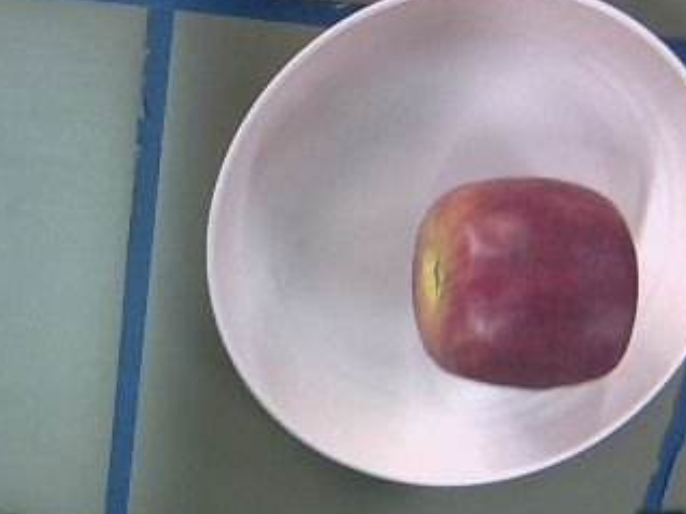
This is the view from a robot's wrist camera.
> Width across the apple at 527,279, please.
7.4 centimetres.
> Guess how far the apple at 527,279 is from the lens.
32.2 centimetres.
